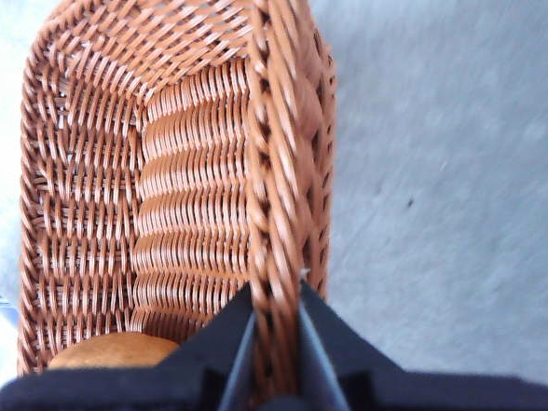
Relative to the camera, point (375, 186) is deeper than point (74, 295) by 0.067 m.
Relative to the camera, point (53, 16) is deeper than point (428, 374) by 0.160 m.
Relative to the camera, point (486, 278) is deeper than point (203, 389) by 0.202 m.
The estimated depth of point (46, 35) from the camera is 0.225 m.
The Euclidean distance from point (203, 389) to point (46, 35) measures 0.231 m.
